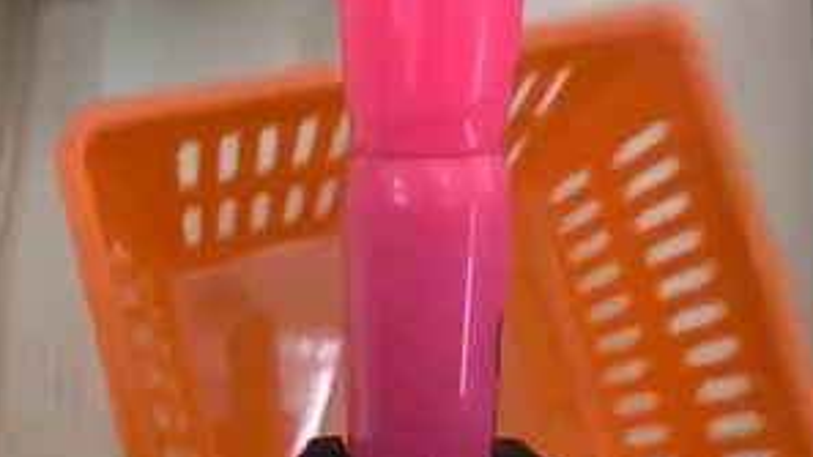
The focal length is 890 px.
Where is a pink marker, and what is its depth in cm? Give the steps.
Location: (428, 176)
Edge pixels: (346, 311), (502, 311)
Size in the image = 502 - 346 = 156 px
Actual size: about 1.6 cm
Distance = focal length * actual size / size in the image = 890 * 1.6 / 156 = 9.1 cm
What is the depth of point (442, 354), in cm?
8.8
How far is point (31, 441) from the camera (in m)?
0.180
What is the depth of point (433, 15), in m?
0.079
